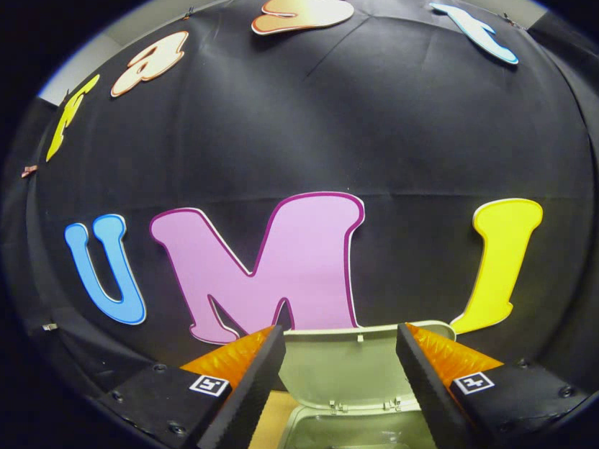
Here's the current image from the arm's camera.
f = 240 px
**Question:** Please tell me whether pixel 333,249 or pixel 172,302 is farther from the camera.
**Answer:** Pixel 172,302.

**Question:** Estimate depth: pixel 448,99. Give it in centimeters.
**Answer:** 23.6 cm.

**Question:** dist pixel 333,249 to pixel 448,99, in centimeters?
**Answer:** 30.0 cm.

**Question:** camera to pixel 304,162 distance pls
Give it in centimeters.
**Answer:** 28.7 cm.

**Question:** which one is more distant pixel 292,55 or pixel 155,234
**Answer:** Pixel 155,234.

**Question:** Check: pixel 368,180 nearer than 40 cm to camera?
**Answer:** Yes.

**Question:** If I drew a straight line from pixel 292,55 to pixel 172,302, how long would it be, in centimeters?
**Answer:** 51.7 cm.

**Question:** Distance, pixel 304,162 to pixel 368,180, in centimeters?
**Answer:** 8.5 cm.

